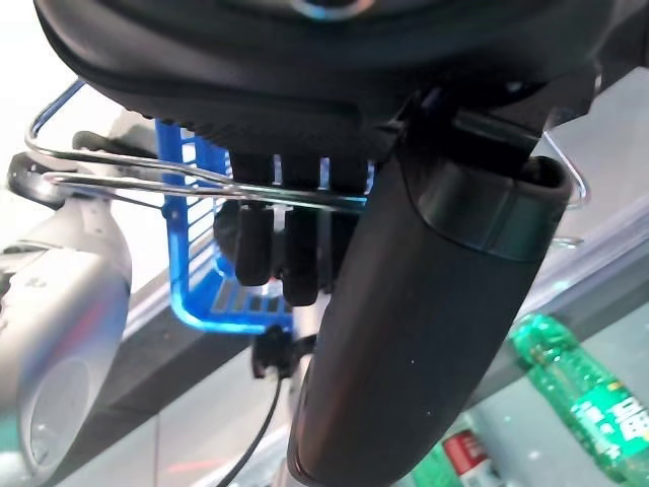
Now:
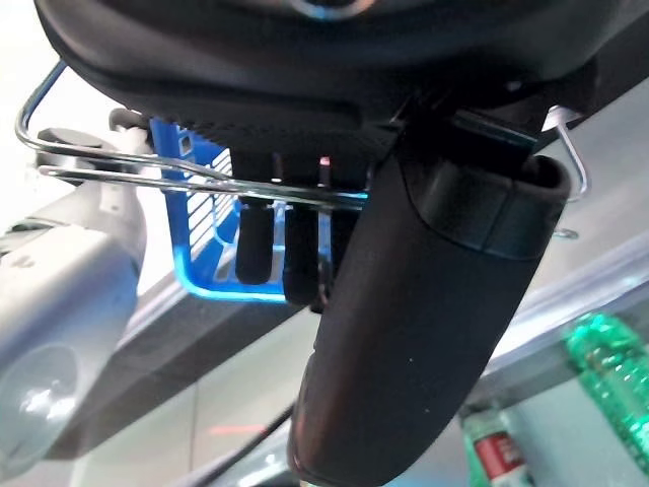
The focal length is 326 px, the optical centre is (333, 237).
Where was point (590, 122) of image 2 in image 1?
hidden
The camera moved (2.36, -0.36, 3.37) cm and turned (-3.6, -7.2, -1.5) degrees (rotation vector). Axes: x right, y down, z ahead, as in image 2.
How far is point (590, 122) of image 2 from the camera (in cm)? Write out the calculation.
Match in image 1: hidden, so can't triangulate
Depth ~ 66.4 cm
